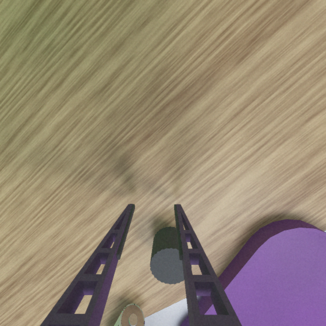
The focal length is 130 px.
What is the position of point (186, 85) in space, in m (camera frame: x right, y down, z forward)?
(0.019, -0.063, 0.105)

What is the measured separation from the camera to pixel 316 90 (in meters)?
0.103

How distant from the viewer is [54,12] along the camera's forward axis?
10.0 centimetres

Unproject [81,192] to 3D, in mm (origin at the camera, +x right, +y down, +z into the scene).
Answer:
(-77, 28, 122)

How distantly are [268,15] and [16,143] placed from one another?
0.232 m

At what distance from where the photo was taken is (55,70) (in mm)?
107

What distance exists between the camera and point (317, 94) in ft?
0.338

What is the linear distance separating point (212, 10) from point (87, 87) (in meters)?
0.113

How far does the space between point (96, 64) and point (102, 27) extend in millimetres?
27

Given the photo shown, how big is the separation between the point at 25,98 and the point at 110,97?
0.073 meters

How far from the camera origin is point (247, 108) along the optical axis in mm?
106

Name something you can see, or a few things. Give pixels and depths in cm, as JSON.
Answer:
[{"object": "cap", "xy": [166, 257], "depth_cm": 10.0}]

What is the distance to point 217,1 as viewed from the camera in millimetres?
96

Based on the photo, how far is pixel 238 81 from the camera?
104mm

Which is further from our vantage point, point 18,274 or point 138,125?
point 18,274

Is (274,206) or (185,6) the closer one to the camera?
(185,6)

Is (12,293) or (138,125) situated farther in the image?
(12,293)

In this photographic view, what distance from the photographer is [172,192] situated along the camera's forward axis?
0.119m
